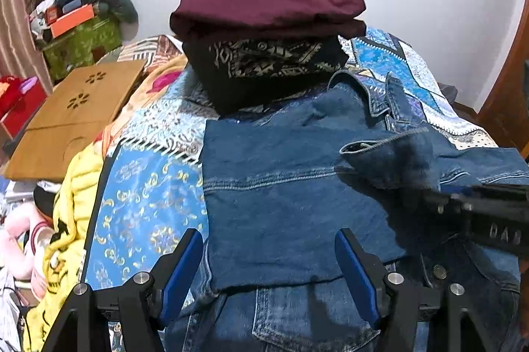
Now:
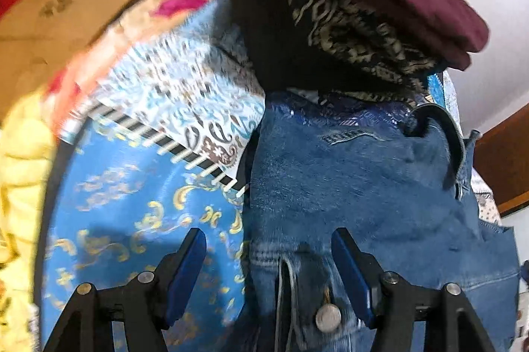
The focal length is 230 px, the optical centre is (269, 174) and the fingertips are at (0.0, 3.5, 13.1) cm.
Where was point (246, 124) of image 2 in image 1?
[201, 132]
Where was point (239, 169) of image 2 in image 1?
[200, 155]
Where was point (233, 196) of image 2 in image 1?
[195, 166]
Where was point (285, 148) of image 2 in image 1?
[217, 135]
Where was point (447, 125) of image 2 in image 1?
[352, 81]
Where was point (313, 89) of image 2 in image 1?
[258, 104]
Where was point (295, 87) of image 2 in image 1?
[244, 107]
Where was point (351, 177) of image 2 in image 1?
[267, 139]
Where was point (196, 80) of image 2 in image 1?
[171, 118]
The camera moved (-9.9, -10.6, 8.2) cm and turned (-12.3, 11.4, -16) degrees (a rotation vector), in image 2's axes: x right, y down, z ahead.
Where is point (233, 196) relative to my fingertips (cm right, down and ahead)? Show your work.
Same point in image 1: (195, 166)
Lens distortion: small
Without the rotation = (195, 166) rotated by (12.3, -11.4, 16) degrees = (150, 83)
Disparity in y = 83 - 196 = -113 px
Pixels from centre = 83 - 174 = -91 px
Depth = (focal length * move down - pixels from centre * move ahead) / disparity = (230 * (-10.6) - (-91) * 8.2) / (-113) = (-2438 - (-746.2)) / (-113) = -1691.8 / (-113) = 15.0 cm
Right of the camera = (x - centre x) * depth / focal length = (233 - 269) * 15.0 / 230 = -2.3 cm
Down from the camera = (y - centre y) * depth / focal length = (196 - 174) * 15.0 / 230 = 1.4 cm
From the fingertips = (right, down, depth) - fingertips = (-2.3, 1.4, 15.0) - (0.0, 3.5, 13.1) = (-2.3, -2.1, 1.9) cm
Would closing now pinch that exact spot? no
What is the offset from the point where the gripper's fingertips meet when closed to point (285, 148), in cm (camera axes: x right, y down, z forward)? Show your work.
Same point in image 1: (217, 135)
Lens distortion: small
Without the rotation = (217, 135) rotated by (12.3, -11.4, 16) degrees = (183, 55)
Disparity in x = 183 - 285 = -102 px
Pixels from centre = 183 - 269 = -86 px
Depth = (focal length * move right - pixels from centre * move ahead) / disparity = (230 * (-9.9) - (-86) * 8.2) / (-102) = (-2277 - (-705.2)) / (-102) = -1571.8 / (-102) = 15.4 cm
Right of the camera = (x - centre x) * depth / focal length = (285 - 269) * 15.4 / 230 = 1.1 cm
Down from the camera = (y - centre y) * depth / focal length = (148 - 174) * 15.4 / 230 = -1.7 cm
From the fingertips = (right, down, depth) - fingertips = (1.1, -1.7, 15.4) - (0.0, 3.5, 13.1) = (1.1, -5.2, 2.3) cm
Would closing now pinch that exact spot? no
